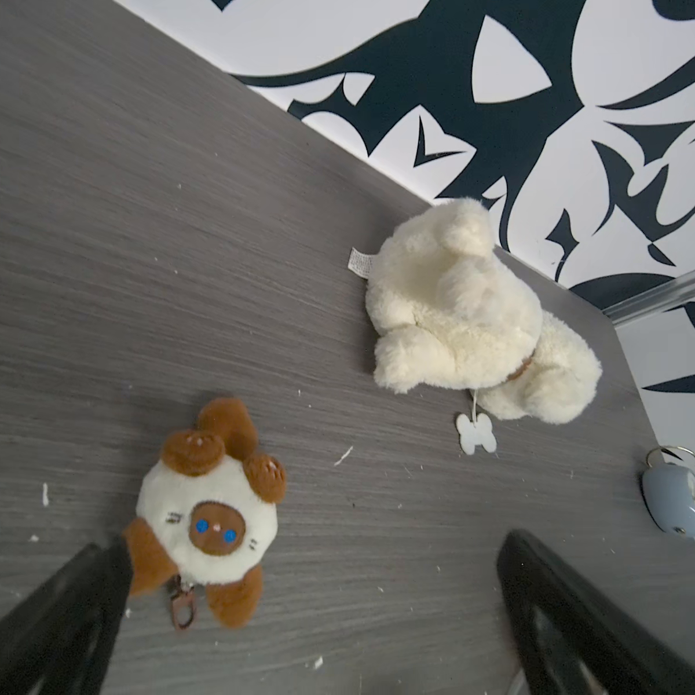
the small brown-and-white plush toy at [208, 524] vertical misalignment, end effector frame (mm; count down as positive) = 75
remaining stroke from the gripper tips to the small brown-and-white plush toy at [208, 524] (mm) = 67
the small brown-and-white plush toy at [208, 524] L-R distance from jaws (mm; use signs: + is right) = -49
